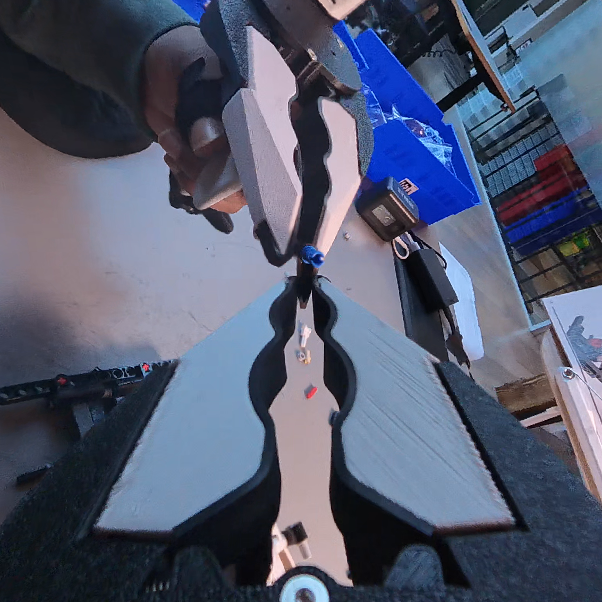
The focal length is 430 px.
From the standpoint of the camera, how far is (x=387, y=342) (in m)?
0.102

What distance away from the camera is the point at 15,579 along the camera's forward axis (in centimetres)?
5.6

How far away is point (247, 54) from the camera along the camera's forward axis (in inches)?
6.66

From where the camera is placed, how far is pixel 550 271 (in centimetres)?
457.8

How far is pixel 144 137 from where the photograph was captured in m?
0.363

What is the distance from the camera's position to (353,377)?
0.092 metres

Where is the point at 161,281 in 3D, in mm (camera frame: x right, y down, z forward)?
(-104, -13, 326)

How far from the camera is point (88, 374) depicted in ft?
0.788

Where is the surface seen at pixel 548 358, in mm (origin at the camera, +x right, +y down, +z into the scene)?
(275, 66, 466)

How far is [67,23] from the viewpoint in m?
0.250

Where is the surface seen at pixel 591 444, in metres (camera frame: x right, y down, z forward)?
(0.274, 0.137, 0.390)

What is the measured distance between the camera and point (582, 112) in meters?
4.628
